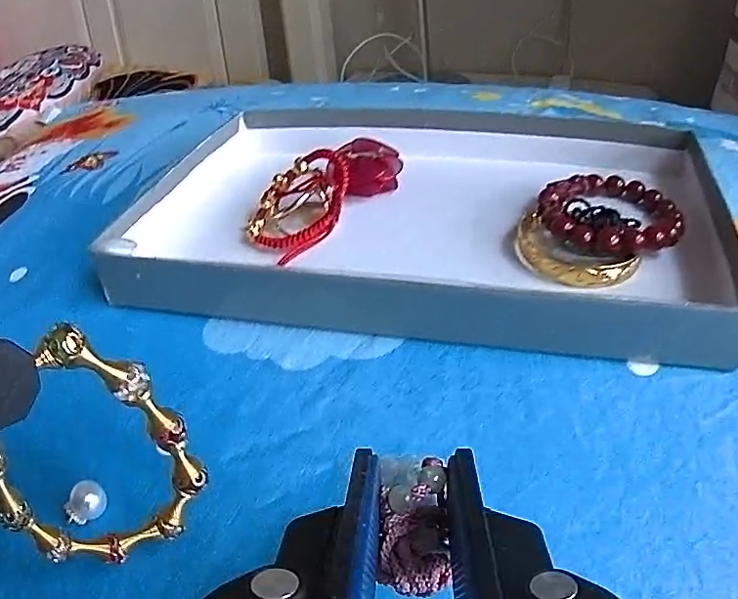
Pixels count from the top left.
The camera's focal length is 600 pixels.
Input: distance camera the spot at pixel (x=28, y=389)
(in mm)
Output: 119 millimetres.
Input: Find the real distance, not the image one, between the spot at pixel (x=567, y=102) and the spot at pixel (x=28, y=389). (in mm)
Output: 415 millimetres.
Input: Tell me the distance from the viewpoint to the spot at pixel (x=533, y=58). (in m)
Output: 0.902 metres.
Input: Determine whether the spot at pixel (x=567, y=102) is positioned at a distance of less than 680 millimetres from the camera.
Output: Yep.
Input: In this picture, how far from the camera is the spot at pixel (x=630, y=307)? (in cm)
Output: 20.2 centimetres.
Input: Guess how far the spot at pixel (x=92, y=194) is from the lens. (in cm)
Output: 39.4 centimetres.
